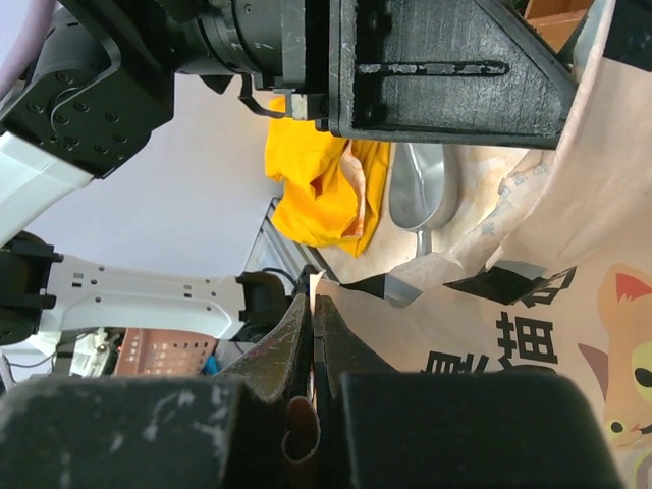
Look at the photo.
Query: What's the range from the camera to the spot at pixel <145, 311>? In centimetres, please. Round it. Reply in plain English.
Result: Along the camera's viewing axis, the spot at pixel <145, 311> is 41 centimetres out.
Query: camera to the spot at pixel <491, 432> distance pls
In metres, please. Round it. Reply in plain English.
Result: The spot at pixel <491, 432> is at a depth of 0.03 metres.
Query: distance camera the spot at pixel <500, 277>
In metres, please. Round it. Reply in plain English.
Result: The depth of the spot at pixel <500, 277> is 0.18 metres.
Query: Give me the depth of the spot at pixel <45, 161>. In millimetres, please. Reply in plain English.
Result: The depth of the spot at pixel <45, 161> is 220 millimetres.
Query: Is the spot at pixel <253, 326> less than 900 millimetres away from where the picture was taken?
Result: Yep
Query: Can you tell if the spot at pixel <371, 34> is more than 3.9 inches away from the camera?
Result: Yep
